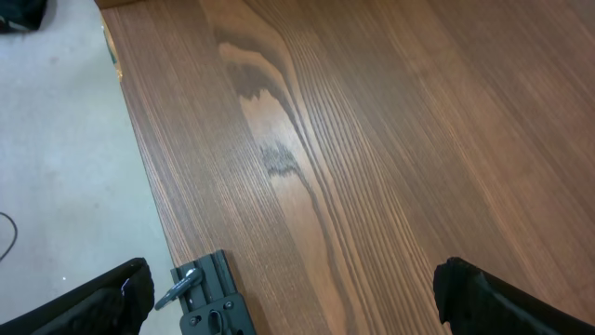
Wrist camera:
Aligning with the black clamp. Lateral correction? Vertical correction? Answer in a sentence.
The alignment correction needed for the black clamp in the gripper's own frame is 8.7 centimeters to the left and 21.0 centimeters down.
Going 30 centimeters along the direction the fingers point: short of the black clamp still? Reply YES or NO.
NO.
